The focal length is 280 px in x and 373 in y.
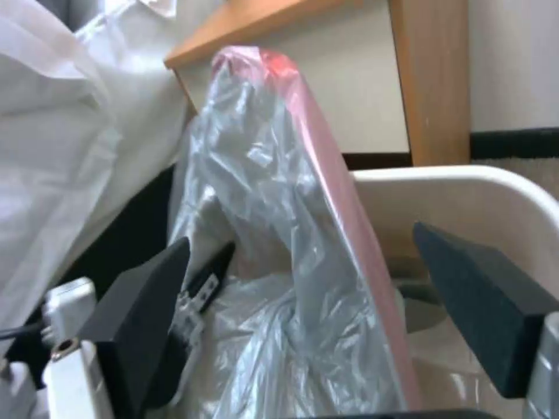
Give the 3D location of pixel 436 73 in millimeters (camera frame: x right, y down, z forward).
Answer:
(207, -136, 373)

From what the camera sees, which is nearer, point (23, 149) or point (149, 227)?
point (23, 149)

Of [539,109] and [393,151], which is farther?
[539,109]

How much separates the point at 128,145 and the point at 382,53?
423 millimetres

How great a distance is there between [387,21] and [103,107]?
14.77 inches

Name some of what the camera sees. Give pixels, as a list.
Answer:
- trash can [466, 198]

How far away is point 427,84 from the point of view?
34.2 centimetres

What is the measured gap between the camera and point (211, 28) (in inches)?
17.74

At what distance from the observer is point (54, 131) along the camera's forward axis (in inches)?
14.66

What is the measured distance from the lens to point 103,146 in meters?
0.413

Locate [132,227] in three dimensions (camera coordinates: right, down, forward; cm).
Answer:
(-26.1, 2.4, 49.7)

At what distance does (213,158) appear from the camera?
22.6 centimetres

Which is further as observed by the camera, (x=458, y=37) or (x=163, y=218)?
(x=163, y=218)

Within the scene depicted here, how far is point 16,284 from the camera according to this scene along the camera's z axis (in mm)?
360

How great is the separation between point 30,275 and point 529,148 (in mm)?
905

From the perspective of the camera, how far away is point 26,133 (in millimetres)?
353

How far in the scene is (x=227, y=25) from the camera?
1.301 feet

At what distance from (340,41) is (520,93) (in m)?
0.476
